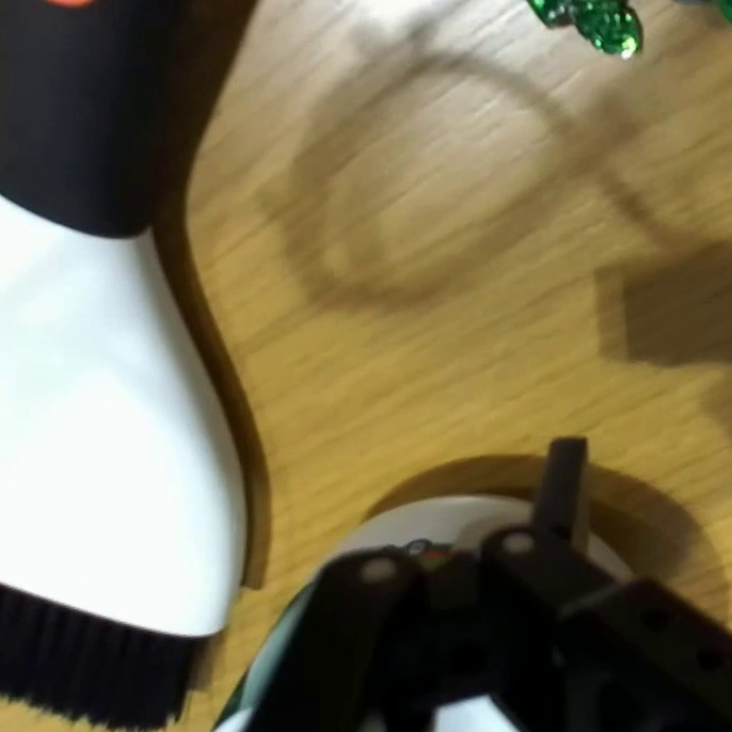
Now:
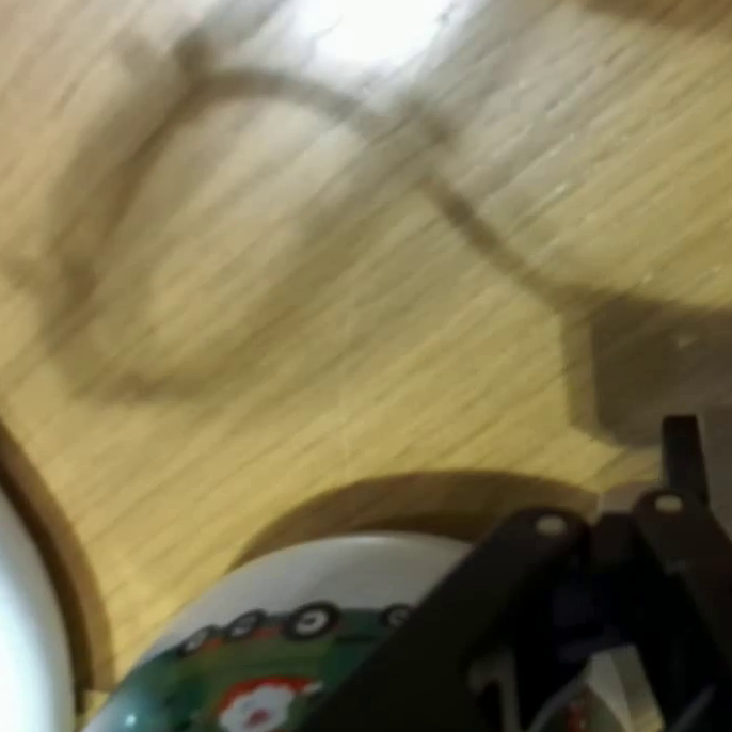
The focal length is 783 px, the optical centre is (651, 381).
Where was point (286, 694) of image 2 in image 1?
hidden
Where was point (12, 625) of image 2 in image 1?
[218, 524]
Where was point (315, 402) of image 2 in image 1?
[468, 391]
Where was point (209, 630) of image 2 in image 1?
[391, 545]
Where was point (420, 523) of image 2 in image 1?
[523, 493]
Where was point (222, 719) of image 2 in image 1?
hidden
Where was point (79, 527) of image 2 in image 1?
[270, 458]
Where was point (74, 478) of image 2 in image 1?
[277, 421]
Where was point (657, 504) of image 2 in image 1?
on the gripper
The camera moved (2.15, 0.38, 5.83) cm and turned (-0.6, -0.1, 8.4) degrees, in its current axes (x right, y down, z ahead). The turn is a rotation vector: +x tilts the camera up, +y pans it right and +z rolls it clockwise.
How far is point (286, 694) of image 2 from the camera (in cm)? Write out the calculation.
In image 1: hidden, so can't triangulate
Depth ≈ 12.6 cm
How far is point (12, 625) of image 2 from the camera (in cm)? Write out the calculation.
In image 1: (218, 524)
Lens distortion: small
With the camera's turn undone = (218, 524) rotated by (0.6, 0.1, -8.4) degrees = (246, 577)
Disparity in x = 246 − 12 = 234 px
Pixels from centre = 246 − 651 = -405 px
Depth = (focal length × move right − pixels from centre × move ahead) ÷ disparity = (783 × 2.15 − (-405) × 5.83) ÷ 234 = (1683.45 − (-2361.15)) ÷ 234 = 4044.6 ÷ 234 = 17.3 cm
